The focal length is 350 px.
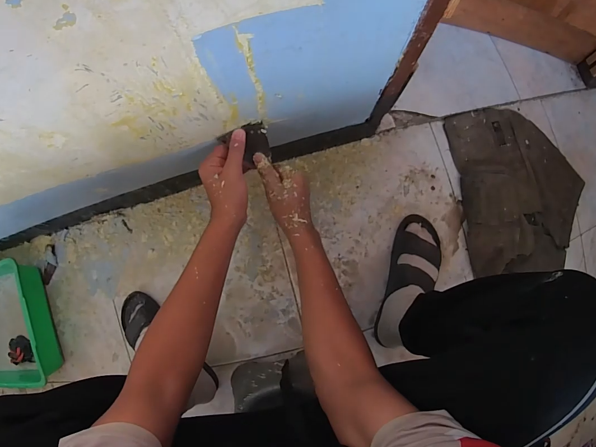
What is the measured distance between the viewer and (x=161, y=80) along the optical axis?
287 mm

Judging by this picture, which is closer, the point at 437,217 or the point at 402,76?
the point at 402,76

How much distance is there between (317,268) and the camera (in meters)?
0.493

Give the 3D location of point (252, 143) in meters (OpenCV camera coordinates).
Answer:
(-0.065, -0.115, 0.489)

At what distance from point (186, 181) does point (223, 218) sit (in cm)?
24.6

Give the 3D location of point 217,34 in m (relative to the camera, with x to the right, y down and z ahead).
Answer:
(-0.062, -0.156, 0.248)

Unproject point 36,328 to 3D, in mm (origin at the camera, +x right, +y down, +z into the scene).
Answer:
(-567, 245, 574)

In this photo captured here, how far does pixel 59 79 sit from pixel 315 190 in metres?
0.546

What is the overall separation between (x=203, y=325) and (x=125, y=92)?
292 mm

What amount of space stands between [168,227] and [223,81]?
1.469ft

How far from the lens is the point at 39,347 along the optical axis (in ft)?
1.840

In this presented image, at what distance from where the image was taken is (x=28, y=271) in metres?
0.620

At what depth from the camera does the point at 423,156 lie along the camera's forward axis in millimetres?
724

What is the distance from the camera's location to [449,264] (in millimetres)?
710

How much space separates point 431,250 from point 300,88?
0.435m

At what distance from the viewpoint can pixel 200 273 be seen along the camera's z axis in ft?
1.397

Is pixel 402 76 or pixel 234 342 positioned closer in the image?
pixel 402 76

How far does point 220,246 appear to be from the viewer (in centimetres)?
45.4

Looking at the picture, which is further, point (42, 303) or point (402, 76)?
point (42, 303)

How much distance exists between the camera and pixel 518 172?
0.707 m

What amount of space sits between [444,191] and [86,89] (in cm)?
70.3
